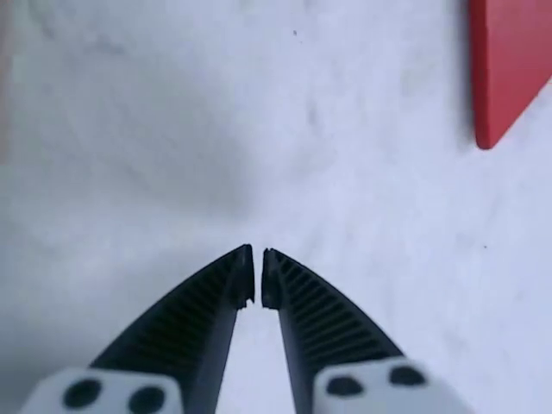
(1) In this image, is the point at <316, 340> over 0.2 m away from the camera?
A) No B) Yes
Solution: A)
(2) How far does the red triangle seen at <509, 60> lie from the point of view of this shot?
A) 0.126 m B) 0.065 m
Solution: A)
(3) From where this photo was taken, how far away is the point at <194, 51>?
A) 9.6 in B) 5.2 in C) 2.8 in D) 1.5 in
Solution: B)
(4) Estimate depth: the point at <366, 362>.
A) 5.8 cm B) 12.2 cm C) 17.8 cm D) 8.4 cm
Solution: D)
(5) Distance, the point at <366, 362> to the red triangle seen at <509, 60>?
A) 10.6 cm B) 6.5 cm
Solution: A)
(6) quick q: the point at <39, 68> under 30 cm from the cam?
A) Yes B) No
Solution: A)
